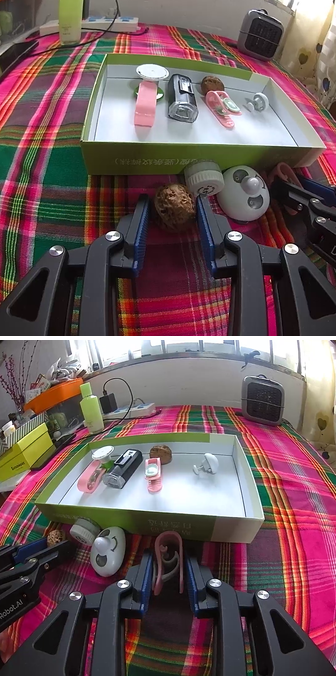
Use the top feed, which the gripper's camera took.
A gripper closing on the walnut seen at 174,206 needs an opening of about 2.3 centimetres.
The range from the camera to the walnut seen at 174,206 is 10.5 centimetres.
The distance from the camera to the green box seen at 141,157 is 12.3 centimetres.
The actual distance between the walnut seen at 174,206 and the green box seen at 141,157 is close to 3.9 centimetres.
